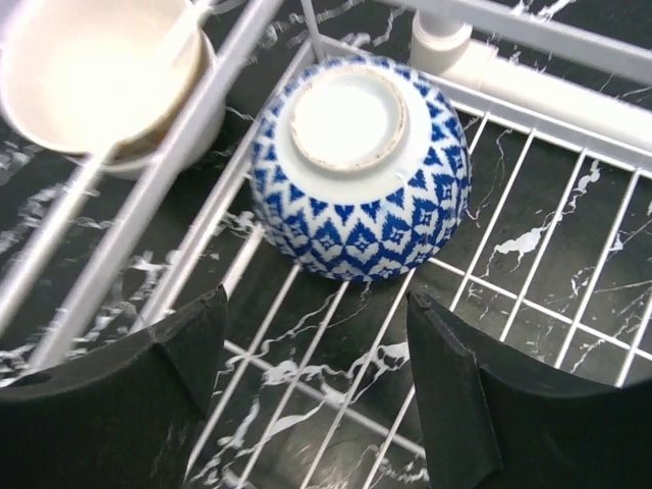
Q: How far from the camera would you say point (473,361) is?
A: Approximately 8.3cm.
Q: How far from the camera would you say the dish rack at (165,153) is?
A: Approximately 18.1cm.
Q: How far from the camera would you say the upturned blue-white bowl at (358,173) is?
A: Approximately 18.0cm.
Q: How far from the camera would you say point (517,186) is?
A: Approximately 26.6cm.
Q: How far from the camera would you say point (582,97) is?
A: Approximately 24.2cm.
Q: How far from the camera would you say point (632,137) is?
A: Approximately 23.3cm.
